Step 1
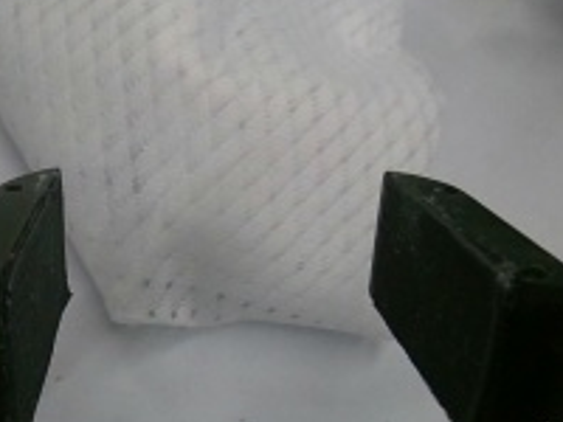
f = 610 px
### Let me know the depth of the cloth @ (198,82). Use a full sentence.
The cloth @ (198,82) sits 14.0 centimetres from the camera.

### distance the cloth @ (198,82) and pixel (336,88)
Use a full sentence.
From the cloth @ (198,82) to pixel (336,88) it is 3.4 centimetres.

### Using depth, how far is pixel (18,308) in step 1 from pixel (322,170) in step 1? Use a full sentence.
A string stretched from pixel (18,308) in step 1 to pixel (322,170) in step 1 would measure 9.1 centimetres.

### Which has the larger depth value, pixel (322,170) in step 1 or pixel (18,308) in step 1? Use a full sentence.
Given pixel (322,170) in step 1 and pixel (18,308) in step 1, the farther one from the lens is pixel (322,170) in step 1.

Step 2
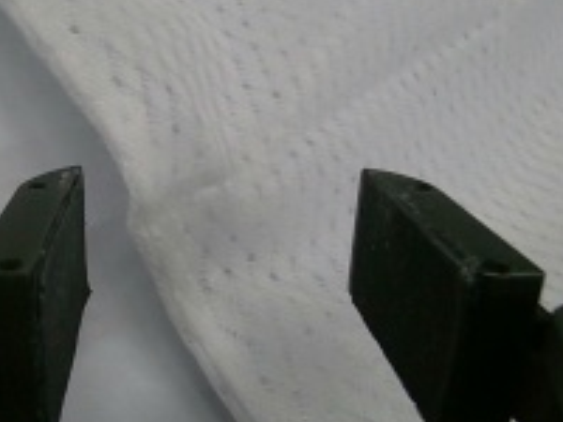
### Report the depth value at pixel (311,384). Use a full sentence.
The depth of pixel (311,384) is 13.8 centimetres.

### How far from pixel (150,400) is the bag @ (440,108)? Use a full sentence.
The segment joining the bag @ (440,108) and pixel (150,400) has a length of 12.3 centimetres.

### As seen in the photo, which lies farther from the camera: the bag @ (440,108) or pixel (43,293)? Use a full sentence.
Of the bag @ (440,108) and pixel (43,293), the more distant from the viewpoint is the bag @ (440,108).

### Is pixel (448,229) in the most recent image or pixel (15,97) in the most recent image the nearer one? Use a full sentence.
Depth-wise, of pixel (448,229) in the most recent image and pixel (15,97) in the most recent image, the nearer is pixel (448,229) in the most recent image.

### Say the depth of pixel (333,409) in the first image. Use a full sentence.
Relative to the camera, pixel (333,409) in the first image sits at a depth of 16.3 centimetres.

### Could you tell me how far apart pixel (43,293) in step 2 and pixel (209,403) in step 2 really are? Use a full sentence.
In the real scene, pixel (43,293) in step 2 and pixel (209,403) in step 2 are separated by 6.5 centimetres, point to point.

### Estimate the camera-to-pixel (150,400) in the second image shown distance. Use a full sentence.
Pixel (150,400) in the second image shown is at a depth of 12.0 centimetres.

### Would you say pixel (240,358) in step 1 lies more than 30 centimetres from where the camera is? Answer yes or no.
No

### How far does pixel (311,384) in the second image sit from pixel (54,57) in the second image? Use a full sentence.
In the real scene, pixel (54,57) in the second image and pixel (311,384) in the second image are separated by 9.2 centimetres, point to point.

